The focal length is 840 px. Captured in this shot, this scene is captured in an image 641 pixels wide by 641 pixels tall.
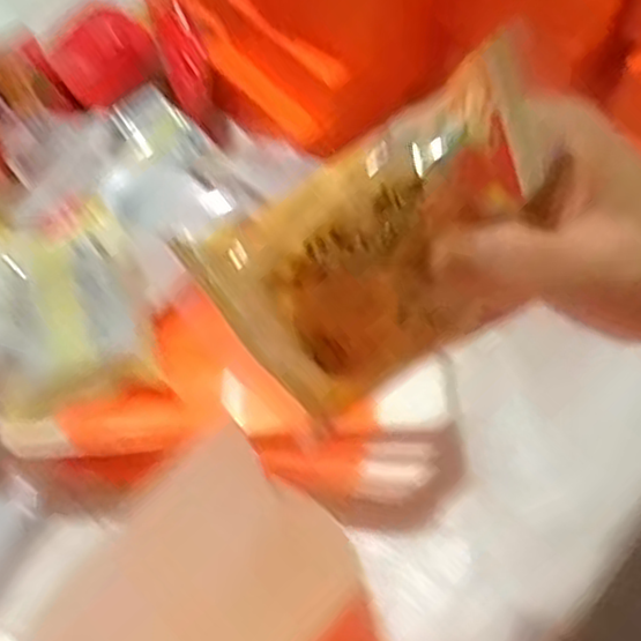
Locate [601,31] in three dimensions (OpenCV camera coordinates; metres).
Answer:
(0.178, -0.183, 0.521)

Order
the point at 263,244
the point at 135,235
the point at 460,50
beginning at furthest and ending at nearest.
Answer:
the point at 460,50 > the point at 135,235 > the point at 263,244

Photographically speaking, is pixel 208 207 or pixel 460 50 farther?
pixel 460 50

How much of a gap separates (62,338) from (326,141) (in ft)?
0.827

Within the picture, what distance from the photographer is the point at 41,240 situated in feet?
1.604

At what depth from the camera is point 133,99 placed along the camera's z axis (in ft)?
2.057

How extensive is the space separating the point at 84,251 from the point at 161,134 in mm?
172

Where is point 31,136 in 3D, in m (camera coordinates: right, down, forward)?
(-0.190, -0.122, 0.563)

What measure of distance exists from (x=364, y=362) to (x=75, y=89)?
449 millimetres

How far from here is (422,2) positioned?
591 mm

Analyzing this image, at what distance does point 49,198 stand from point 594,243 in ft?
1.333

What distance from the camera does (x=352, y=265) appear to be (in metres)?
0.232

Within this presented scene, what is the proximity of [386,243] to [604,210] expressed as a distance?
7.2 cm

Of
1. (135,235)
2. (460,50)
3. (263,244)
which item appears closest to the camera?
(263,244)

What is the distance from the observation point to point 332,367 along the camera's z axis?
25.0cm

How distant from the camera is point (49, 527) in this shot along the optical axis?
0.510 meters

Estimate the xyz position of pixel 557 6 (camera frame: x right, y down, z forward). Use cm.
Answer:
(15.2, -20.2, 52.9)

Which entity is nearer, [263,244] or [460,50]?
[263,244]

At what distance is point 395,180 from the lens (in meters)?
0.227

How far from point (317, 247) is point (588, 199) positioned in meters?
0.090

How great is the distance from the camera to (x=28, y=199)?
551 mm

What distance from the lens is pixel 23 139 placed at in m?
0.559
